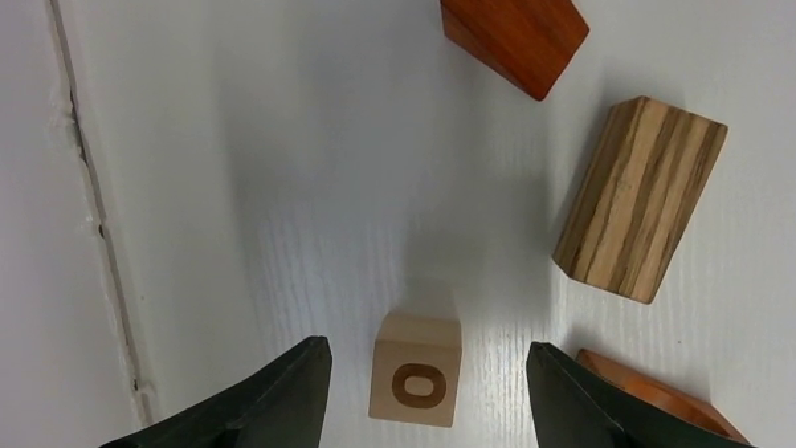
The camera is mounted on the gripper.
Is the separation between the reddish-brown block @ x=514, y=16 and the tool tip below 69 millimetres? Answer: No
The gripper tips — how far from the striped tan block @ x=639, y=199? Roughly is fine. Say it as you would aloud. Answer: Eighty-three millimetres
